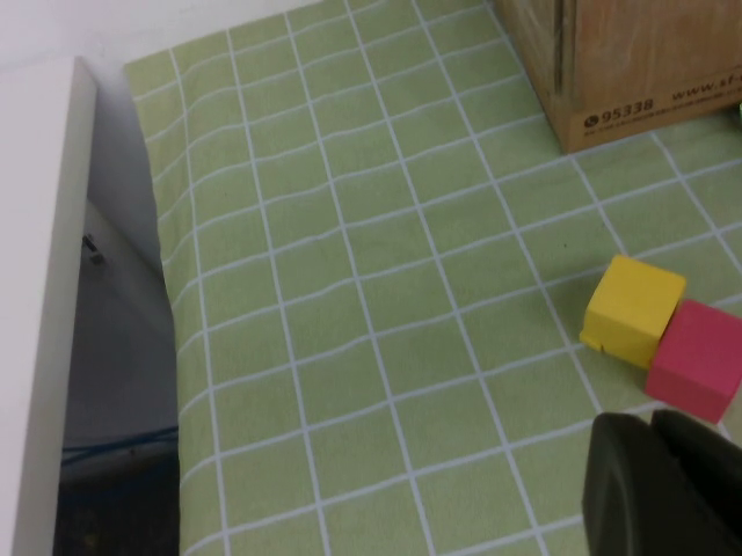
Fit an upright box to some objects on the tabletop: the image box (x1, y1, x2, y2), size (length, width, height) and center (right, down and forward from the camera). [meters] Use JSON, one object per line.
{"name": "yellow block", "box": [580, 255, 686, 370], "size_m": [0.038, 0.035, 0.037], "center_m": [0.129, 0.019, 0.349]}

